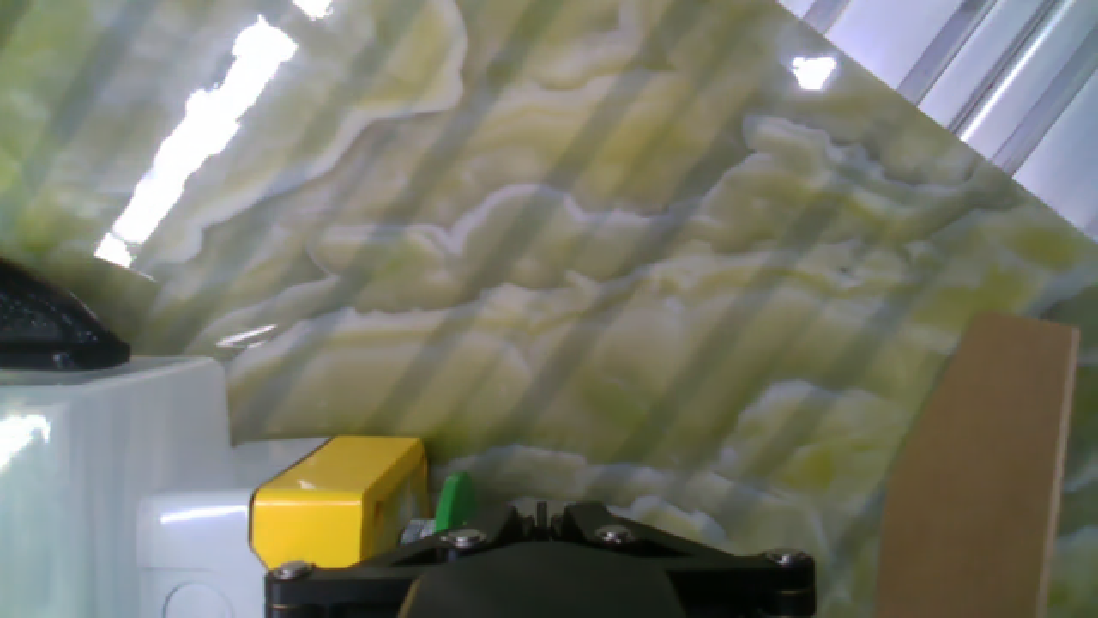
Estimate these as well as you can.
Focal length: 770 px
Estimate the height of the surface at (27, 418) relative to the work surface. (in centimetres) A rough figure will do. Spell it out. Nine centimetres
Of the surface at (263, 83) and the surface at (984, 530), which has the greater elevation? The surface at (984, 530)
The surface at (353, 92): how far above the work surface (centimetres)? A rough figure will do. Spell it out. Zero centimetres
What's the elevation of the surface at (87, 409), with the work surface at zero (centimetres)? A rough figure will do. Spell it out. Eight centimetres
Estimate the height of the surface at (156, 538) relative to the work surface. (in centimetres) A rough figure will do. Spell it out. Seven centimetres
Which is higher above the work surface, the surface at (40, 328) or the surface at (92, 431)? The surface at (92, 431)
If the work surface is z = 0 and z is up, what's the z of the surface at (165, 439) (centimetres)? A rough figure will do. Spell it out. Five centimetres
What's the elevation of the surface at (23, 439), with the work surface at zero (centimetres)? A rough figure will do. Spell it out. Nine centimetres
